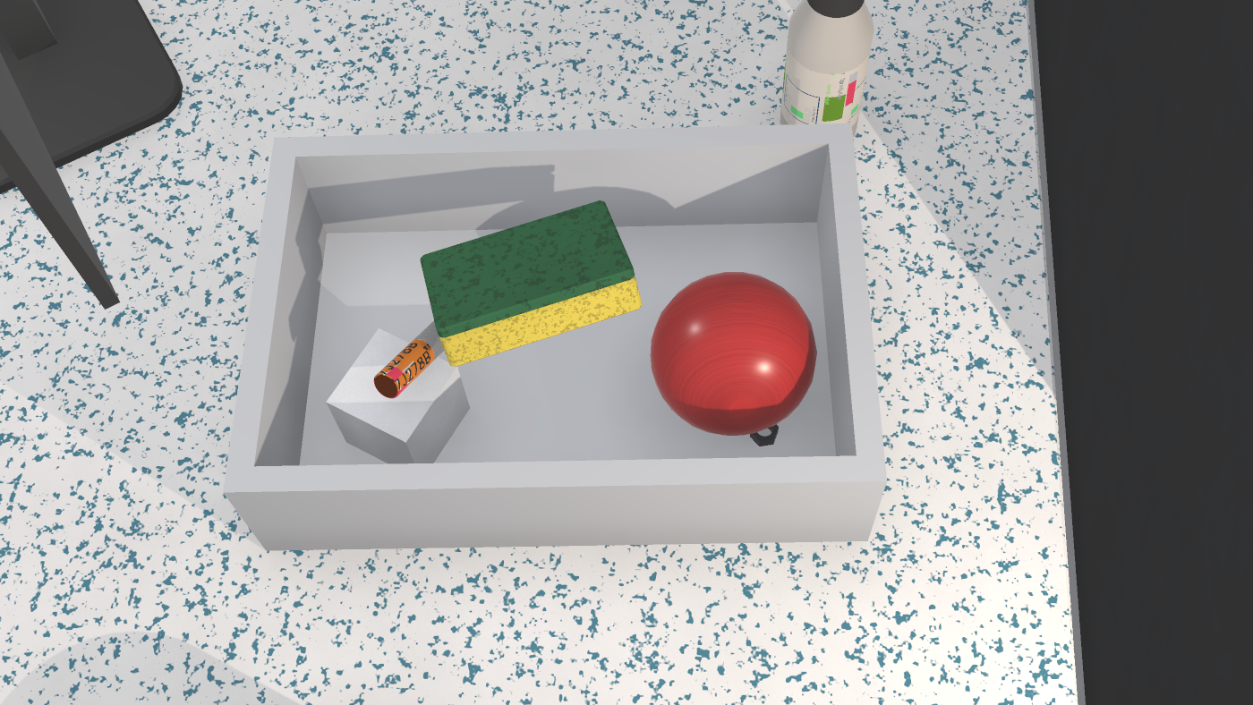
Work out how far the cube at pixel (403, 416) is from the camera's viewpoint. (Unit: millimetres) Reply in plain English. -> From the viewpoint of this photo, the cube at pixel (403, 416) is 682 mm away.
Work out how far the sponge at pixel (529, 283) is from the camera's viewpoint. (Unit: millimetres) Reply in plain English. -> From the viewpoint of this photo, the sponge at pixel (529, 283) is 667 mm away.
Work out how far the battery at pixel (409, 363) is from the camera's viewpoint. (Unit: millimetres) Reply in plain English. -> From the viewpoint of this photo, the battery at pixel (409, 363) is 673 mm away.
